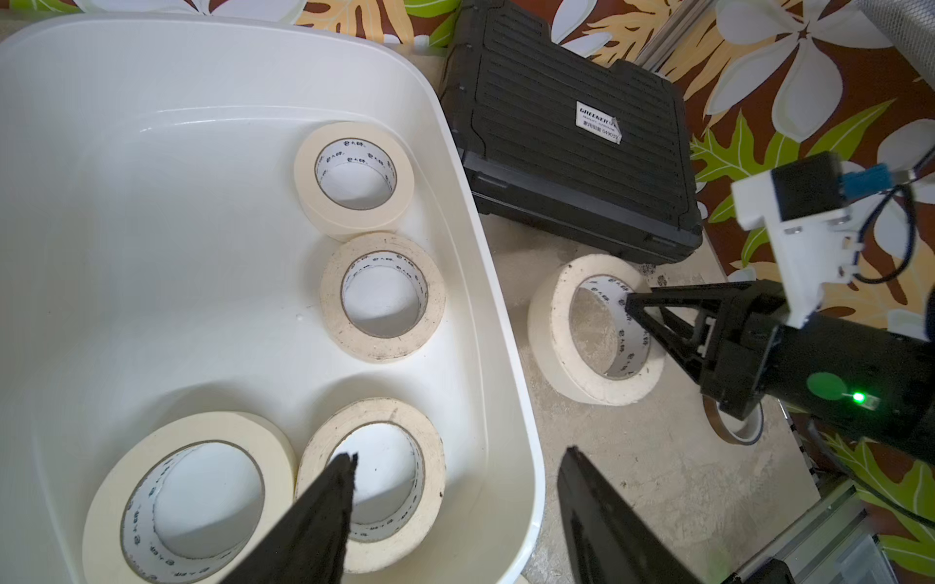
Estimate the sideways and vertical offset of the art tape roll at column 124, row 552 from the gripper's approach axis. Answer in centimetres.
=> left by 21.3 centimeters, down by 14.4 centimeters
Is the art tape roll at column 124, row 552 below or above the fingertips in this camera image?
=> below
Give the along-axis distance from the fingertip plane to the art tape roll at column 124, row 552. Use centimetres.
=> around 5.0 centimeters
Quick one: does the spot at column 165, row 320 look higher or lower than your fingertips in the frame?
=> higher
